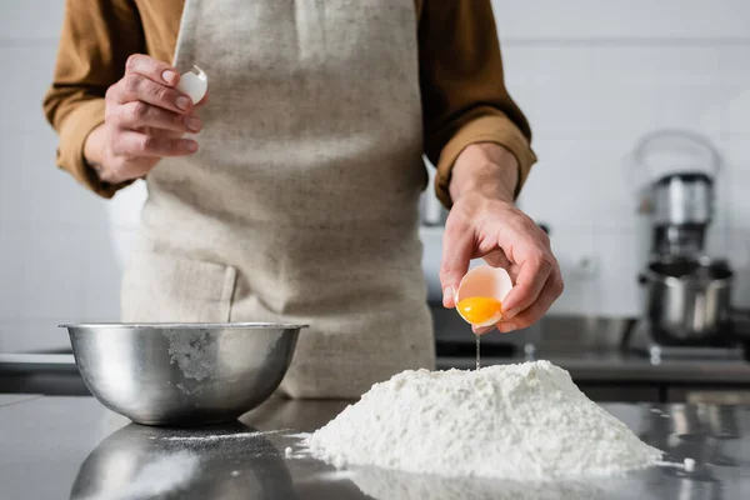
1. For the log: distance between the white eggshell near [485, 288] and the stand mixer near [683, 253]?
Estimated: 1.51 metres.
2. Give me the range from the camera to the stainless steel bowl near [181, 368].
The stainless steel bowl near [181, 368] sits about 1.08 metres away.
3. What distance is there between the stainless steel bowl near [181, 368] and the pile of white flour near [481, 426]?
0.26 metres
4. Does the stand mixer near [683, 253] fall at a range of less than 1 metre from the camera?
No.
5. So how far away from us is the pile of white flour near [481, 426] in this picture?
Estimated at 1.00 metres.
6. Estimate depth: the spot at [316, 300].
Somewhere near 1.39 metres.
7. Say how much deeper the spot at [704, 378] sits than the white eggshell near [485, 288].
Around 0.99 metres, I think.
